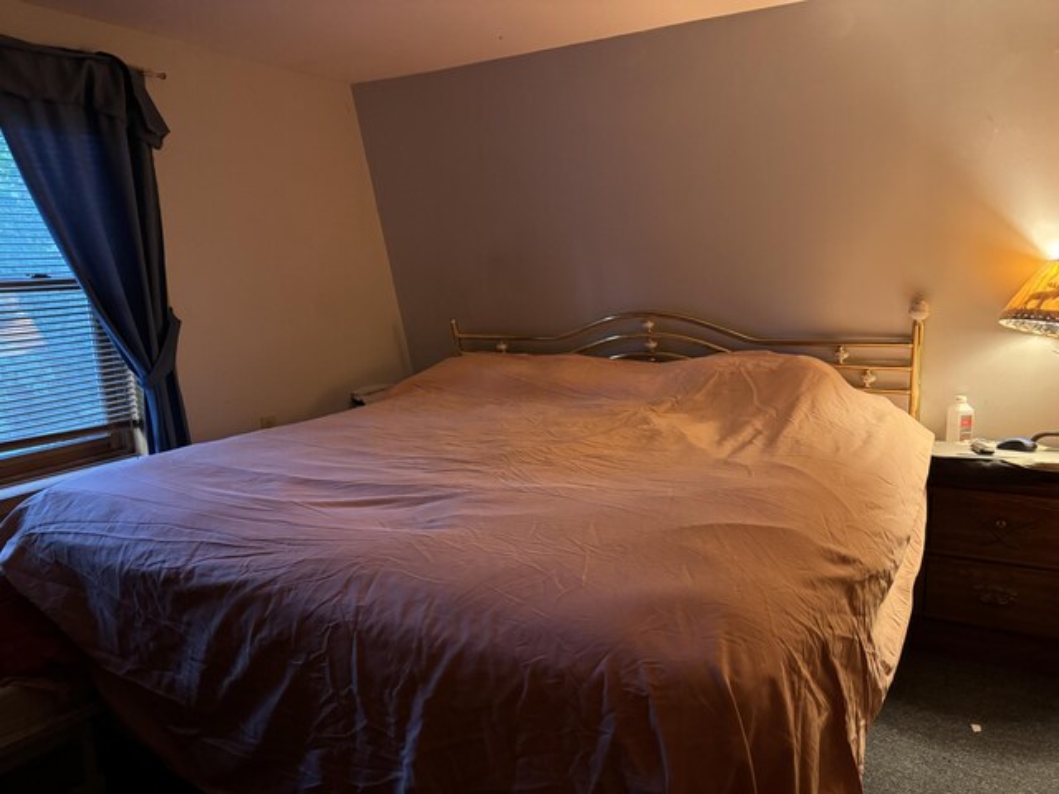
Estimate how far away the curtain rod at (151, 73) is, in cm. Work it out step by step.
Edges: (129, 66), (167, 74)
True size ≈ 14.5 cm
Size in pixels = √((167 − 129)² + (74 − 66)²) = 39 px
Focal length ≈ 750 px
Distance from the camera = focal length × true size / size in pixels = 750 × 14.5 / 39 = 278.8 cm
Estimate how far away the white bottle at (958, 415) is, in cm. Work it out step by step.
Edges: (961, 394), (959, 442)
True size ≈ 16.7 cm
Size in pixels = √((961 − 959)² + (442 − 394)²) = 48 px
Distance from the camera = focal length × true size / size in pixels = 750 × 16.7 / 48 = 260.9 cm
